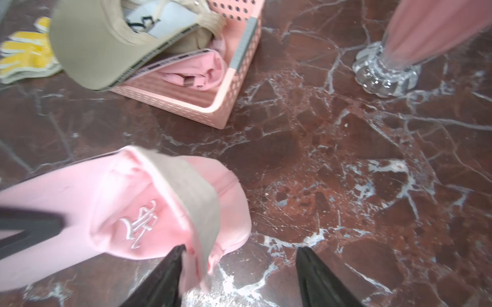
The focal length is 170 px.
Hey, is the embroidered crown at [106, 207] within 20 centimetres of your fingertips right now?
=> yes
